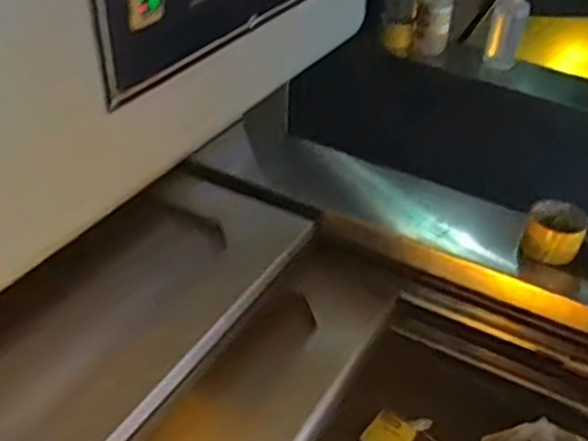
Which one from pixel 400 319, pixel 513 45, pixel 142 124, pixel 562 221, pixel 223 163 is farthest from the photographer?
pixel 513 45

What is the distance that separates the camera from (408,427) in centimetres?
102.1

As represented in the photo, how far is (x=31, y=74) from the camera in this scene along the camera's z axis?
0.734 metres

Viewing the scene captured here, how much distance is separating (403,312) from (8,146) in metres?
0.614

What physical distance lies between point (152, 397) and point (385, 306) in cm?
41.0

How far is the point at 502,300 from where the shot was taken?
93.5cm

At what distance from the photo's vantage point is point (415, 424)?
40.99 inches

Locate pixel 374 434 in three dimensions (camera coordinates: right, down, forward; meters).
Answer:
(0.130, 0.345, 1.012)

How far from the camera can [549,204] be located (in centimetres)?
94.5

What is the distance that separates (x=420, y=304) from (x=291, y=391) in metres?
0.244

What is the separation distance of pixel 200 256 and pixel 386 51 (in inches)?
30.29

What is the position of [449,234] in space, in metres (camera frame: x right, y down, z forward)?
(0.275, 0.025, 1.123)

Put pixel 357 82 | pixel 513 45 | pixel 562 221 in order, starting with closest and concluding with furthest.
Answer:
pixel 562 221
pixel 513 45
pixel 357 82

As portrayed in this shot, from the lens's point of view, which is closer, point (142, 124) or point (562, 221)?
point (142, 124)

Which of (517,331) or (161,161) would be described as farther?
(517,331)

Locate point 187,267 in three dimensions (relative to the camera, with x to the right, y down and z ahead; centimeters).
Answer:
(-16.7, 7.5, 103.6)

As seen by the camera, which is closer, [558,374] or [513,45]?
[558,374]

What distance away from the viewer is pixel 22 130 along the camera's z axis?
0.730 meters

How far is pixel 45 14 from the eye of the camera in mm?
730

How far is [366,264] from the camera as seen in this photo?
3.296ft

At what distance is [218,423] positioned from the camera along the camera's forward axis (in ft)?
3.210

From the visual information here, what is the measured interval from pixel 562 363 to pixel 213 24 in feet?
2.279

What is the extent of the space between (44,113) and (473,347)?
700 mm
